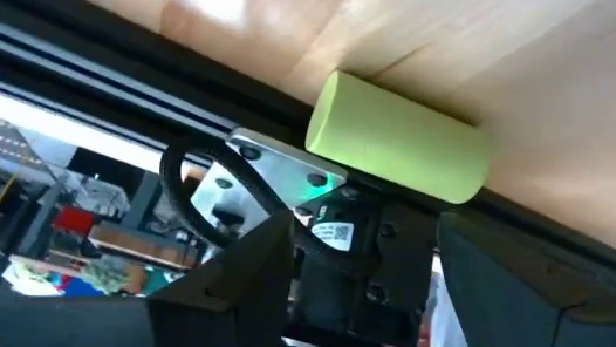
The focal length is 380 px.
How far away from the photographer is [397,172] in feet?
0.43

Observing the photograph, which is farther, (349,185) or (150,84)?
(349,185)

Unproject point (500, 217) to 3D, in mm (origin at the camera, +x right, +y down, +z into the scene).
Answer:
(102, 23, 196)

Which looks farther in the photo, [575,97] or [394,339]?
[394,339]

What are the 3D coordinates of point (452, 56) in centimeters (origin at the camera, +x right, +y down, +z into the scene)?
(4.3, -3.5, 11.1)

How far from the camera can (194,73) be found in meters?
0.14

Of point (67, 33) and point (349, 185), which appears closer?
point (67, 33)

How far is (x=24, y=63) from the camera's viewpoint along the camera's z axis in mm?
159

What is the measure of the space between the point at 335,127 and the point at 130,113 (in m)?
0.10

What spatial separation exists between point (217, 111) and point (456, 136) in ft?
0.28

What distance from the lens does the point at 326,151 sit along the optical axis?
0.423ft

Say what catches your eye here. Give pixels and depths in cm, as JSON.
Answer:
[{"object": "pale green block", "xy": [399, 140], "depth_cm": 12.6}]

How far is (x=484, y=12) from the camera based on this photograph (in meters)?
0.09

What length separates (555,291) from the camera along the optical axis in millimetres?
61

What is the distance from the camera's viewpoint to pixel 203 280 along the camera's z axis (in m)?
0.07

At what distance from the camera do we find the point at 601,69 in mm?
101

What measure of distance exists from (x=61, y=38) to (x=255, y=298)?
116 mm

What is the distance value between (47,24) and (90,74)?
21mm
